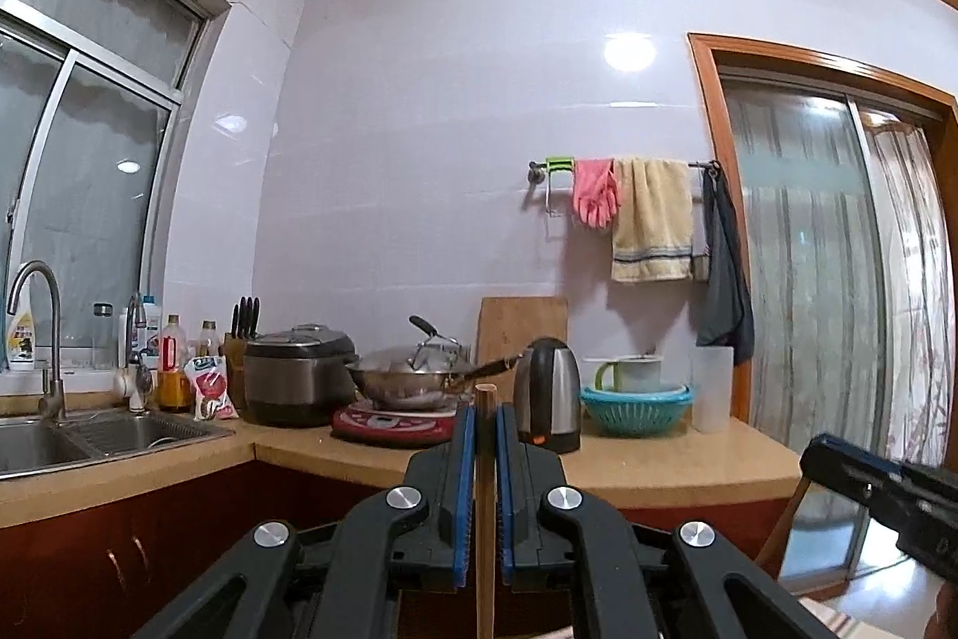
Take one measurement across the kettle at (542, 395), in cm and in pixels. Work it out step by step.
Real size ≈ 13.6 cm
Edge pixels: (513, 395), (579, 395)
Apparent size = 579 − 513 = 66 px
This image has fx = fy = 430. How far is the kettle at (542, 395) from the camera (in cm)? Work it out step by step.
Distance = focal length × real size / apparent size = 430 × 13.6 / 66 = 88.6 cm
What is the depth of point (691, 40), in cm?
116.8
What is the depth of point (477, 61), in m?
1.362
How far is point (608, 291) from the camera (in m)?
1.211
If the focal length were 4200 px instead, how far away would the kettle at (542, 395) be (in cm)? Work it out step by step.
Distance = focal length × real size / apparent size = 4200 × 13.6 / 66 = 865.5 cm
